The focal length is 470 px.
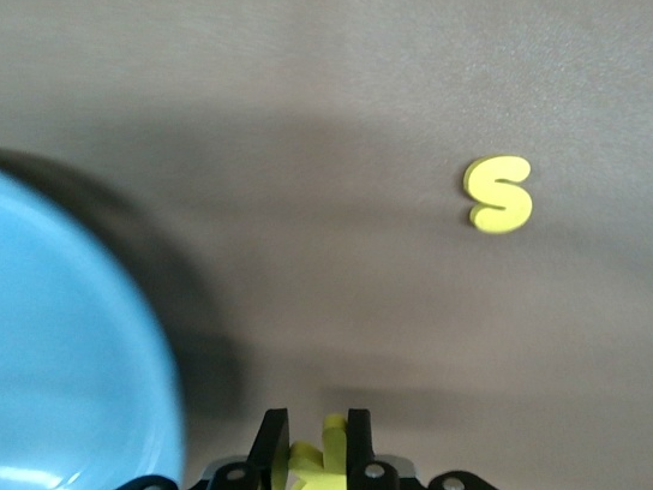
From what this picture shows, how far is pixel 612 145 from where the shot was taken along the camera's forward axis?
148mm

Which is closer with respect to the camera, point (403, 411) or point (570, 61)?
point (570, 61)

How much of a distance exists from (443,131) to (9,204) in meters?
0.150

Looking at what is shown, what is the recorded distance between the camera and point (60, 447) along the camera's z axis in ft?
0.637

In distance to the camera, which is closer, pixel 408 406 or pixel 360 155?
pixel 360 155

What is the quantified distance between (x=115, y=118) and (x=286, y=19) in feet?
0.222

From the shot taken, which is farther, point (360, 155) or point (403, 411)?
point (403, 411)

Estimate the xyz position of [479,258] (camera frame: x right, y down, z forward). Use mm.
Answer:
(54, 5, 162)

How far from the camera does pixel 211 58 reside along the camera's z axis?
0.156 m

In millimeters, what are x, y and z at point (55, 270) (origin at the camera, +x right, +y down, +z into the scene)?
(-98, 10, 173)

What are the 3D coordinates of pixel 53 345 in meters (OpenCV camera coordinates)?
(-0.106, 0.039, 0.183)

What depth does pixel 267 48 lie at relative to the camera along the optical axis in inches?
6.05

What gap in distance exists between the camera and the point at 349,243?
0.544ft

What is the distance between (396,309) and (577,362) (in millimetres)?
70

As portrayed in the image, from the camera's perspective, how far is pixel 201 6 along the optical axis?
6.03 inches

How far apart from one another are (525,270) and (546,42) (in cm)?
7.5

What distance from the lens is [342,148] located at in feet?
0.520

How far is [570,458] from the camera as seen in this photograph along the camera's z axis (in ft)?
0.578

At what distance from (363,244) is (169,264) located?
0.237 ft

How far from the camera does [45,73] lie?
16.4 cm
